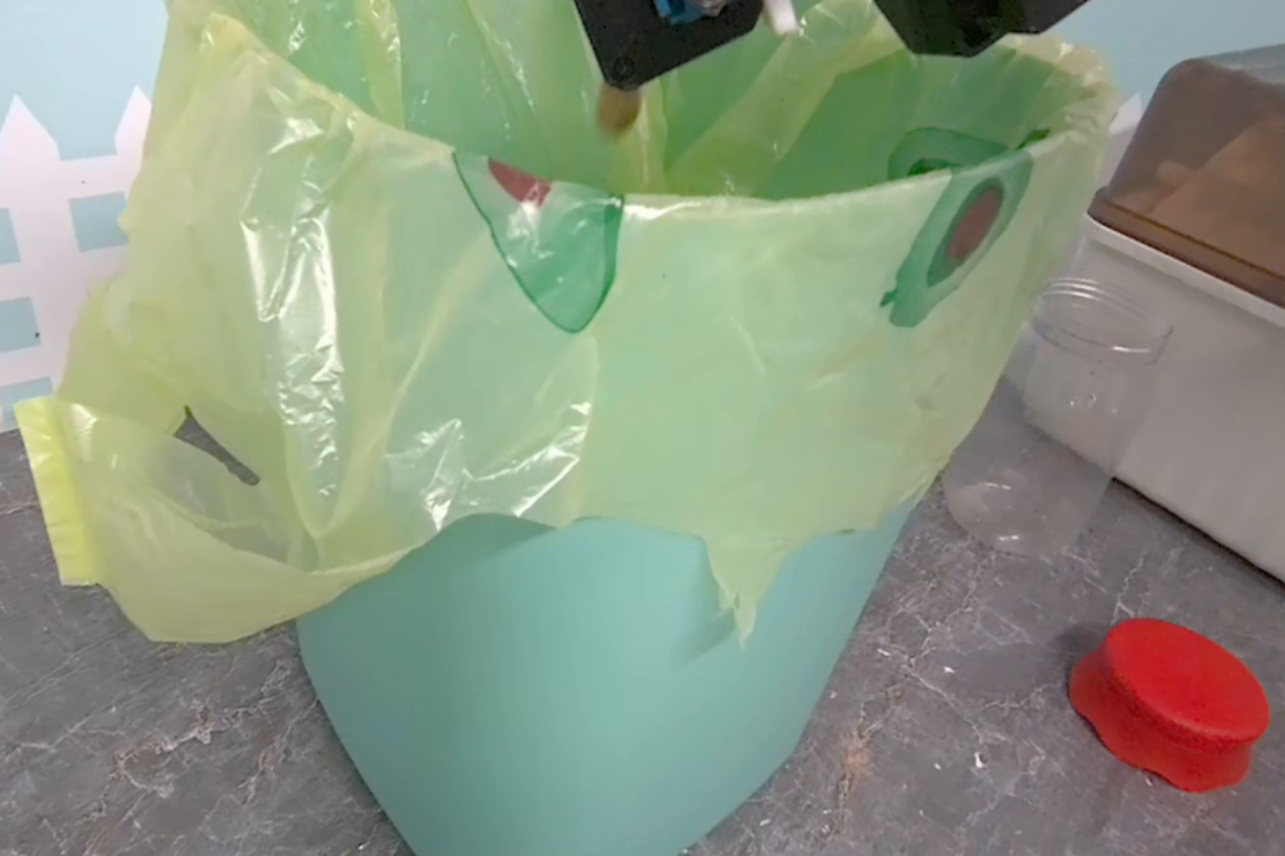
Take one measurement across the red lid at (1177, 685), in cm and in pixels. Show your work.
Actual size: about 6.7 cm
Edge pixels: (1140, 767), (1201, 635)
Size in the image = sqrt((1201 - 1140)^2 + (767 - 635)^2) = 145 px
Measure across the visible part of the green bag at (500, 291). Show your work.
Actual size: about 22.6 cm
Edge pixels: (100, 290), (1033, 294)
Size in the image = sqrt((1033 - 100)^2 + (294 - 290)^2) = 933 px
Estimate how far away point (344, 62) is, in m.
0.290
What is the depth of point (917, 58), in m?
0.286
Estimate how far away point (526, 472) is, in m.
0.163
